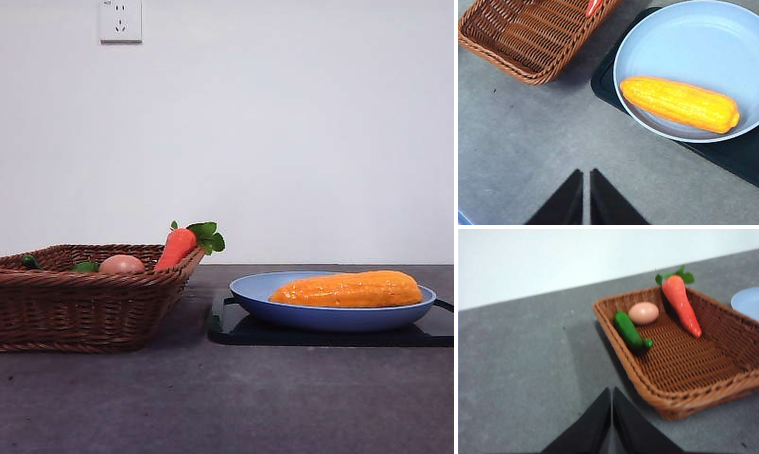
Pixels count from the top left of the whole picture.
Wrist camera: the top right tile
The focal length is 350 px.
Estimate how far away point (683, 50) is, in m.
0.463
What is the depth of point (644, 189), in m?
0.399
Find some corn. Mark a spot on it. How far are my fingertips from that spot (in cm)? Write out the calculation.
Where the fingertips would meet: pixel (587, 179), depth ~ 12.3 cm
Corn: pixel (680, 105), depth ~ 38.4 cm
Ahead = object depth - fingertip depth = 38.4 - 12.3 = 26.1 cm
Right of the fingertips ~ 10.3 cm
Down from the fingertips ~ -1.9 cm
Distance = sqrt(ahead**2 + right**2 + down**2) = sqrt(26.1**2 + 10.3**2 + (-1.9)**2) = 28.1 cm
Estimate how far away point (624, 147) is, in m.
0.428
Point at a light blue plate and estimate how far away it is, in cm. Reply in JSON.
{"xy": [703, 33], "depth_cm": 46.6}
